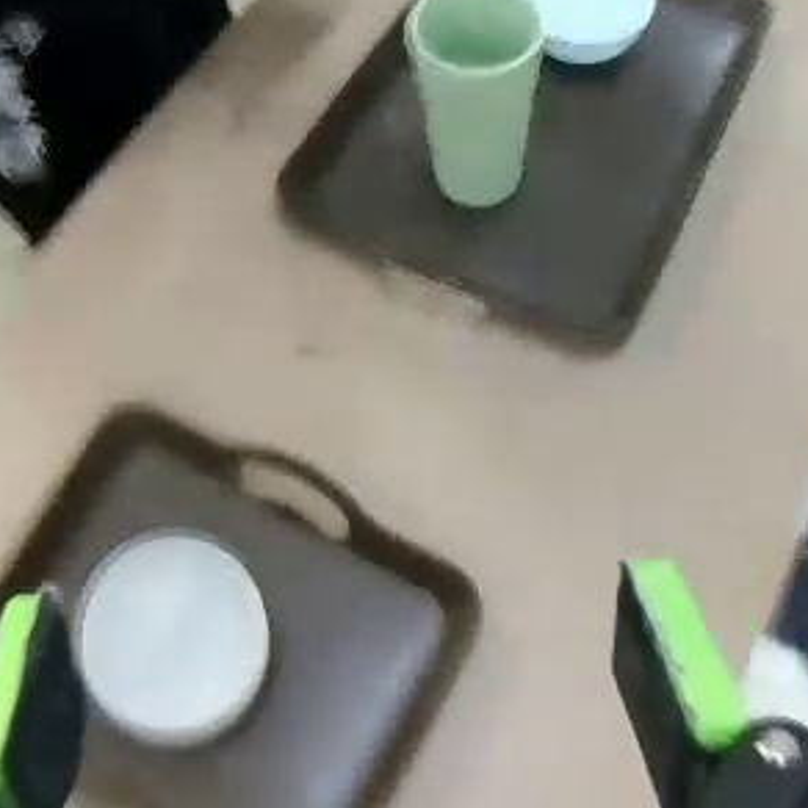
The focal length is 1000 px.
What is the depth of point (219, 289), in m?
0.72
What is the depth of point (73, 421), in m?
0.68
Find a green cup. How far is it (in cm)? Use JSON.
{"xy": [474, 34], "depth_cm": 68.5}
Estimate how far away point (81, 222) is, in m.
0.76
